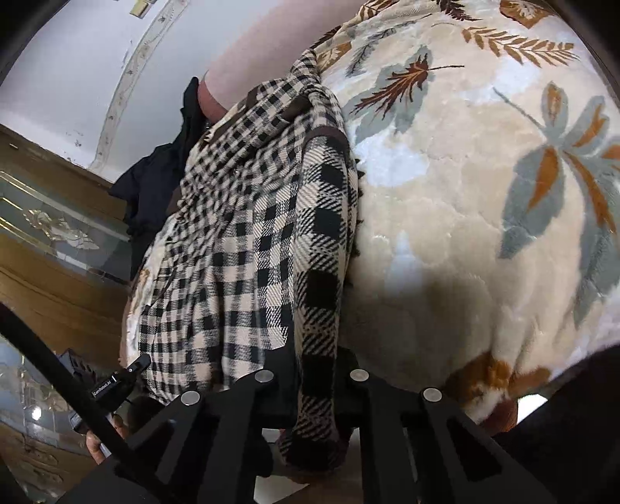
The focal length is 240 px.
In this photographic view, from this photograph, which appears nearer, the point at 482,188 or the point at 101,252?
the point at 482,188

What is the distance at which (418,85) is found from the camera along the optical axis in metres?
0.160

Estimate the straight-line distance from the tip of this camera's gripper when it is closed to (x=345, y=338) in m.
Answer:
0.025

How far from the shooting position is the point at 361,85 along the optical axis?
232 millimetres

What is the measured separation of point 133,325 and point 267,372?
664mm

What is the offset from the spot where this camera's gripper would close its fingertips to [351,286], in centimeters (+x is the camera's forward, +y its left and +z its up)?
(1.8, -2.7, 2.4)

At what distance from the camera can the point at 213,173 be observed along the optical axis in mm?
408

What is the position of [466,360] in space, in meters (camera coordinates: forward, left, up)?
(0.087, -0.075, -0.044)

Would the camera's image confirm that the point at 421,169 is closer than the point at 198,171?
Yes

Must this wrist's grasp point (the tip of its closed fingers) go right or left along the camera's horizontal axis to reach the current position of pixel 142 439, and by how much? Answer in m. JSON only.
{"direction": "left", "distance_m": 0.048}

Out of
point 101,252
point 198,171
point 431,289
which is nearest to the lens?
point 431,289

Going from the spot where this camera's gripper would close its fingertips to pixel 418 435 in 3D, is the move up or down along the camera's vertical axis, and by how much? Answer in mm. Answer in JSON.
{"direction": "down", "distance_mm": 18}

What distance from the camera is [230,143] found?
36.7 cm

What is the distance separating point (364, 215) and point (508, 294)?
104 mm

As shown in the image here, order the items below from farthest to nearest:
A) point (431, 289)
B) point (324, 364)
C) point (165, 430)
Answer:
point (431, 289), point (324, 364), point (165, 430)

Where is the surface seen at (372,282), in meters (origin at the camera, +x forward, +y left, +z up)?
(0.138, -0.039, -0.009)

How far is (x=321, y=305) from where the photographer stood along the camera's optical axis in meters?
0.084

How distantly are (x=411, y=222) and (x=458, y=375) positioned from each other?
0.089m

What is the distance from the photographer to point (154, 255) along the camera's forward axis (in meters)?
0.628

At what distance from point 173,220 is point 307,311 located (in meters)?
0.592

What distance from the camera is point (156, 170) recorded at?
62.9 centimetres

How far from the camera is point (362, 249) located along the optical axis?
0.149 meters

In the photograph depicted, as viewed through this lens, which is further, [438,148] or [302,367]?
[438,148]

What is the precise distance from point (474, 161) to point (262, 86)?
1.603 ft

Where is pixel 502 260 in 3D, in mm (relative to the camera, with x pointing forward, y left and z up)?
(87, -94, 3)

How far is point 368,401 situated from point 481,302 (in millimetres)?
72

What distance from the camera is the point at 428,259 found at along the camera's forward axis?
4.65 inches
